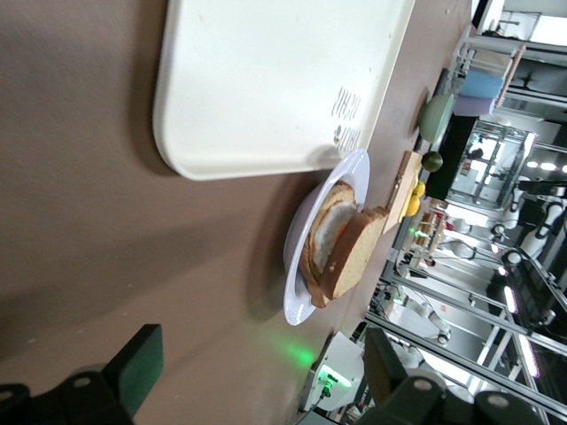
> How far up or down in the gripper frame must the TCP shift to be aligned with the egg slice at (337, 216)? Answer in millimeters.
42 millimeters up
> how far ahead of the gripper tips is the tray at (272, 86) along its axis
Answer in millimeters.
88 millimeters
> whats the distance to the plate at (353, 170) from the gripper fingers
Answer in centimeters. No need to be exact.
28 centimeters
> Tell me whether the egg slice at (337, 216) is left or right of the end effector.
Right
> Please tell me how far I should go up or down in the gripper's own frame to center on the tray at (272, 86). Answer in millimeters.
146 millimeters up
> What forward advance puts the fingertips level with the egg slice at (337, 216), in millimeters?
235 millimeters
